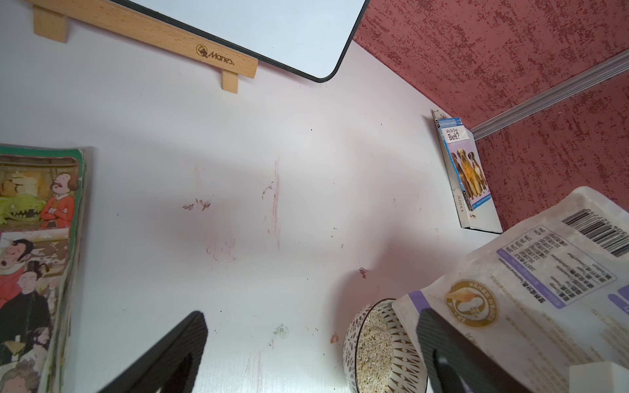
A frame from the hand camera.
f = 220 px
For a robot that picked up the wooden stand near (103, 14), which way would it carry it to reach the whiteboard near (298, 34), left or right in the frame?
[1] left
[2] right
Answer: [2] right
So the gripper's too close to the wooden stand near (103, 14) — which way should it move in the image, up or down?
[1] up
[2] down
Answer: [2] down
